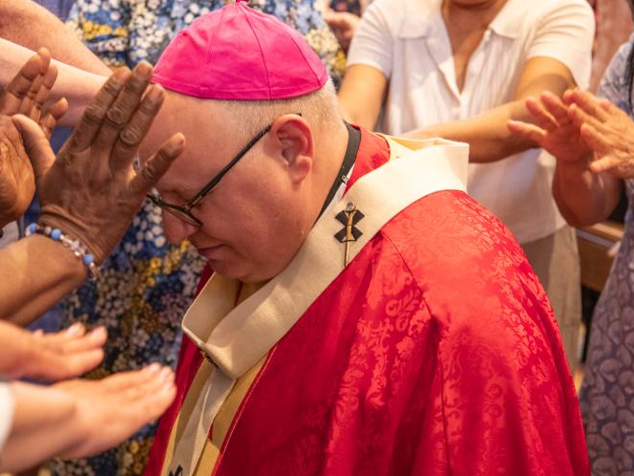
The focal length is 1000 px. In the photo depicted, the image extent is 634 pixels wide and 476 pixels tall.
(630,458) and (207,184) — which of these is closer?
(207,184)

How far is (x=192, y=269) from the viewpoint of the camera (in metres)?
2.94

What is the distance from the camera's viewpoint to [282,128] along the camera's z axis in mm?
1692

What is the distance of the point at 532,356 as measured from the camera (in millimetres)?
1661

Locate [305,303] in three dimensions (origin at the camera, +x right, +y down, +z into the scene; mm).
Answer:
(-21, 117, 1788)

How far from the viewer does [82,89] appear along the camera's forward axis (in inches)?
80.8

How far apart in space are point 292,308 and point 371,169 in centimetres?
29

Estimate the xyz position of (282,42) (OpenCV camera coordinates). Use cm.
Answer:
(-6, -34, 176)

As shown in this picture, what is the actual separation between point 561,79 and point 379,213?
1218 millimetres

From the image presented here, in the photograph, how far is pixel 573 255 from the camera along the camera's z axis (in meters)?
3.06

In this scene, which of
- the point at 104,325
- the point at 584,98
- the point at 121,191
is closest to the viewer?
the point at 121,191

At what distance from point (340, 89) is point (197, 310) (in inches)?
50.2

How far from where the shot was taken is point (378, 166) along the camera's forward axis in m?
1.86

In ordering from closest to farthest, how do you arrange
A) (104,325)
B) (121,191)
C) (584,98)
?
(121,191), (584,98), (104,325)

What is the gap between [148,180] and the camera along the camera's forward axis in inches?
60.5

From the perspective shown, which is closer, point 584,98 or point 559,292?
point 584,98

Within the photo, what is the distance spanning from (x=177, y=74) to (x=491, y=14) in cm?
148

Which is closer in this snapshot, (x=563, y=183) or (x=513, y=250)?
(x=513, y=250)

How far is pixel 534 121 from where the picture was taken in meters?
2.76

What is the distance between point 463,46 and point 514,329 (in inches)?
58.7

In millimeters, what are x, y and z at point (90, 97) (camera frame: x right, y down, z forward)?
(-468, -290, 2068)

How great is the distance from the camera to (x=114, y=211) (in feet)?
5.17

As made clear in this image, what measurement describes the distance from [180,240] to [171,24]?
1274mm
